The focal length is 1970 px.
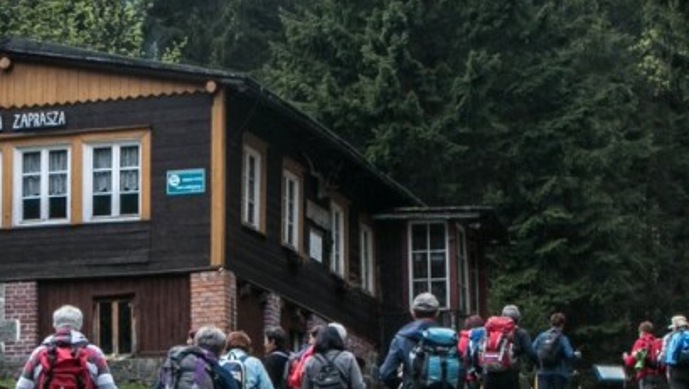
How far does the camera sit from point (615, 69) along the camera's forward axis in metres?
59.1

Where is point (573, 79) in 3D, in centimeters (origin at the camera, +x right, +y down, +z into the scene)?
(640, -320, 5552)

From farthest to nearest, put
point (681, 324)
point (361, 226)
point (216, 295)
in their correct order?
point (361, 226), point (216, 295), point (681, 324)

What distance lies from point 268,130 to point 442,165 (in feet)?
52.7

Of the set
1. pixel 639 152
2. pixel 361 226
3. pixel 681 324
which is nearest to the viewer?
pixel 681 324

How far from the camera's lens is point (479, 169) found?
5483 centimetres

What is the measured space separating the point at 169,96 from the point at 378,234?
1238 centimetres

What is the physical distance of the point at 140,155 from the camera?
35813 mm

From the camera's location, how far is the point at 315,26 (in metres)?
54.7

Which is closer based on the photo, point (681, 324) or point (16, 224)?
point (681, 324)

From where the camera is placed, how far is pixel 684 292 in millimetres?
56575

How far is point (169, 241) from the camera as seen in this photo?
35.4 m

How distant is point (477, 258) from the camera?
162 ft

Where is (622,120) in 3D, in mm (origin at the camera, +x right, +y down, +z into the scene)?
(7818, -2084, 55980)

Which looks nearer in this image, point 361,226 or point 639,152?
point 361,226

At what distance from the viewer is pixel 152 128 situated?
3574 cm

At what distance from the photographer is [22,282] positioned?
118 ft

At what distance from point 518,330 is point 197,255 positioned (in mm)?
12016

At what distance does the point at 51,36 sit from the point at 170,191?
23217mm

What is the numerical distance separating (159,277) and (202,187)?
182cm

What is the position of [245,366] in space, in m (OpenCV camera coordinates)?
(-0.96, 1.66, 18.96)

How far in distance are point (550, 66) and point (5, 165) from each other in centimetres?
2179
